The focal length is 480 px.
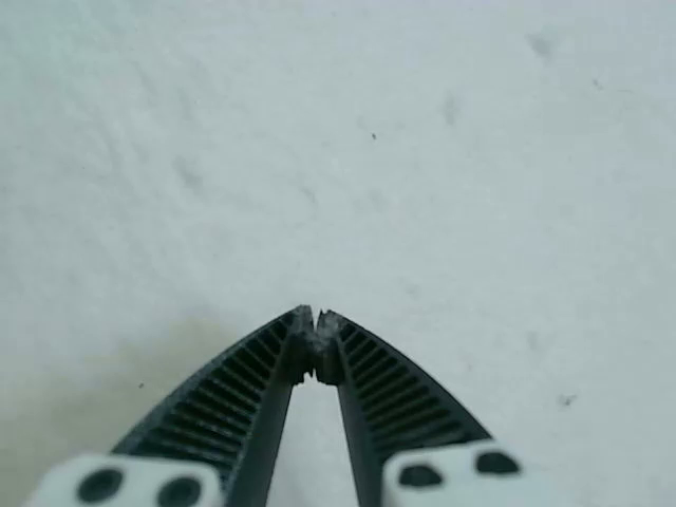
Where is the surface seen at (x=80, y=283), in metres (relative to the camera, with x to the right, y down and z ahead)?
(-0.104, 0.015, 0.199)

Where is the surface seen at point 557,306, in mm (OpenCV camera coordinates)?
(111, 30, 238)

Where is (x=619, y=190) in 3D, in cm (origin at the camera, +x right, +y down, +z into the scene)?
(15.5, -3.0, 26.0)

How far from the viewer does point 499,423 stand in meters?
0.22

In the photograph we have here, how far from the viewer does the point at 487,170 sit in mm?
247

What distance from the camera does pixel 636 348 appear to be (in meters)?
0.24

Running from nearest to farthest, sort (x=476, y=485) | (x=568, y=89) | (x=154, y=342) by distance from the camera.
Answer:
(x=476, y=485) → (x=154, y=342) → (x=568, y=89)

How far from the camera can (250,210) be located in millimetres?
219

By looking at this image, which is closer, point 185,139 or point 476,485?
point 476,485

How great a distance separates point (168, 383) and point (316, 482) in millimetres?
73

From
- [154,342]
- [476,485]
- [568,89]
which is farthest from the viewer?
[568,89]

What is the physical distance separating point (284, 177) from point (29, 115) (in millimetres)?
114

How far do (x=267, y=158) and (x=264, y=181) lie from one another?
11 mm

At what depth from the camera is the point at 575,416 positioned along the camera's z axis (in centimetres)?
22.8

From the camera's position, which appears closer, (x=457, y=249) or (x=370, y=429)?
(x=370, y=429)

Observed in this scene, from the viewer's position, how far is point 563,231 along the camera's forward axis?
248 millimetres

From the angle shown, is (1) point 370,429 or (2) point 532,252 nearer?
(1) point 370,429

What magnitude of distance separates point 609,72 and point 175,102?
241 millimetres

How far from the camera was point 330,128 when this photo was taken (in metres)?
0.24

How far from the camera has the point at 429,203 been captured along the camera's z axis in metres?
0.24

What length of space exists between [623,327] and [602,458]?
0.06 m

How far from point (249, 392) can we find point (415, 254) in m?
0.14

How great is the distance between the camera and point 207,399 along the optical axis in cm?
9.7
